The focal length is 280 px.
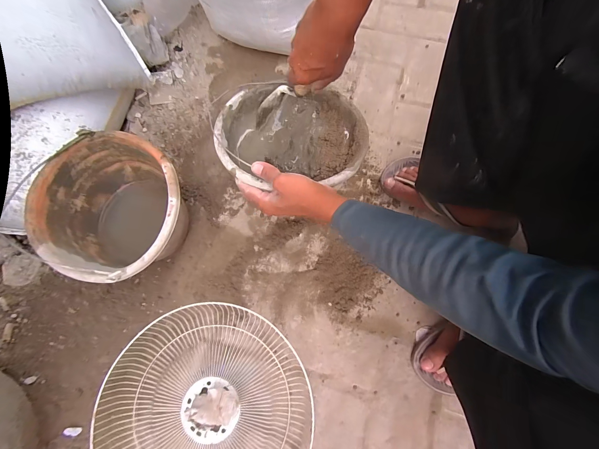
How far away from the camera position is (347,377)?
1.665ft

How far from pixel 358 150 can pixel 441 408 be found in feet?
1.569

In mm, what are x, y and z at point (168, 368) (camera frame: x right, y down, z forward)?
(-238, 263, 501)

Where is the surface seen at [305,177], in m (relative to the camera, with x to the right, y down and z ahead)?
(0.008, -0.064, 0.379)

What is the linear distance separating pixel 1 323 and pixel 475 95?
2.760ft

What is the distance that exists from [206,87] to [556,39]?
661mm

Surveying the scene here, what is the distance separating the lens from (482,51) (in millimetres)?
264

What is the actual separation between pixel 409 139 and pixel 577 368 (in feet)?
1.777

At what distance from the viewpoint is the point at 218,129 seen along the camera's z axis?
46.1 cm

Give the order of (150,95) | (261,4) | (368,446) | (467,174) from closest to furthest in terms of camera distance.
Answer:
(467,174) → (368,446) → (261,4) → (150,95)

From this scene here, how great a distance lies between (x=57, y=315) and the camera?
52.9 cm

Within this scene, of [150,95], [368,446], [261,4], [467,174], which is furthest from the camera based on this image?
[150,95]

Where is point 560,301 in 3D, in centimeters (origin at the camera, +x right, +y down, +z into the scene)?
(20.8, 6.1, 21.9)

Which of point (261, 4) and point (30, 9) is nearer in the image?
point (30, 9)

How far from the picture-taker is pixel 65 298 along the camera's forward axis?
21.21 inches

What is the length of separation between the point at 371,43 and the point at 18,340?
1.015m

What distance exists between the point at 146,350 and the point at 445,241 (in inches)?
20.59

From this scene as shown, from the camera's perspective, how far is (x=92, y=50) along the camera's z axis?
486 mm

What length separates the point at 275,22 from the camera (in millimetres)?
581

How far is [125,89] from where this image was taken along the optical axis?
22.26 inches

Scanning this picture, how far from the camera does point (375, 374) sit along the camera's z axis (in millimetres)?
506

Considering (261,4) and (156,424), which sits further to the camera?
(261,4)

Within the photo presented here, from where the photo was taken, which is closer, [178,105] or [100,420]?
[100,420]
